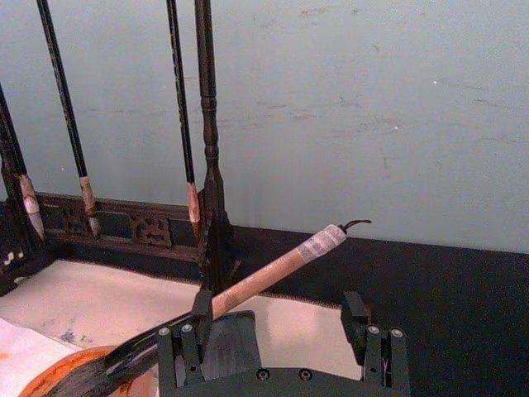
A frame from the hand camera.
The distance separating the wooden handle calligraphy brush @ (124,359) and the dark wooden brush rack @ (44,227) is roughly 26 cm.
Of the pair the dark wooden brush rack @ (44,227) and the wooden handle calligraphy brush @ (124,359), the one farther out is the dark wooden brush rack.
